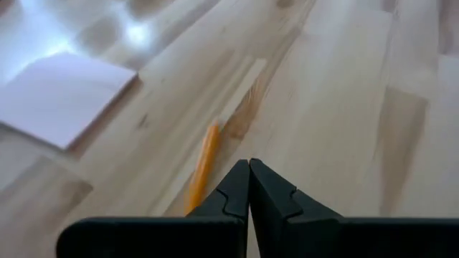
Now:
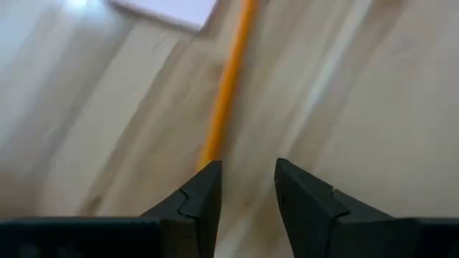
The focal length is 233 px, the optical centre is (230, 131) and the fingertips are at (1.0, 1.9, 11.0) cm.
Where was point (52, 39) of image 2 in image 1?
out of view
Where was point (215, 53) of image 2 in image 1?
[73, 171]
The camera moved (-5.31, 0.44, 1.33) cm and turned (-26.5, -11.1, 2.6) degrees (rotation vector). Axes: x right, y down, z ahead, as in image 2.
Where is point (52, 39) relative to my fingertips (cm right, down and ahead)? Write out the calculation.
Same point in image 1: out of view, so can't triangulate
Depth: about 14.2 cm
Right of the camera: about -11.0 cm
Down from the camera: about -5.6 cm
Offset = (right, down, depth) - fingertips = (-11.0, -5.6, 14.2) - (1.0, 1.9, 11.0) = (-12.0, -7.5, 3.2) cm
Is that point where the fingertips would close? no
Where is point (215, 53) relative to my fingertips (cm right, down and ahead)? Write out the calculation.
Same point in image 1: (73, 171)
Lens distortion: small
Without the rotation = (73, 171) rotated by (26.5, 11.1, -2.6) degrees = (129, 68)
Shift in x = 129 - 215 = -86 px
Pixels from centre = 129 - 230 = -101 px
Depth = (focal length * move right - pixels from centre * move ahead) / shift = (233 * (-5.31) - (-101) * 1.33) / (-86) = (-1237.23 - (-134.33)) / (-86) = -1102.9 / (-86) = 12.8 cm
Right of the camera = (x - centre x) * depth / focal length = (215 - 230) * 12.8 / 233 = -0.8 cm
Down from the camera = (y - centre y) * depth / focal length = (53 - 131) * 12.8 / 233 = -4.3 cm
Offset = (right, down, depth) - fingertips = (-0.8, -4.3, 12.8) - (1.0, 1.9, 11.0) = (-1.8, -6.2, 1.8) cm
Is that point where the fingertips would close? no
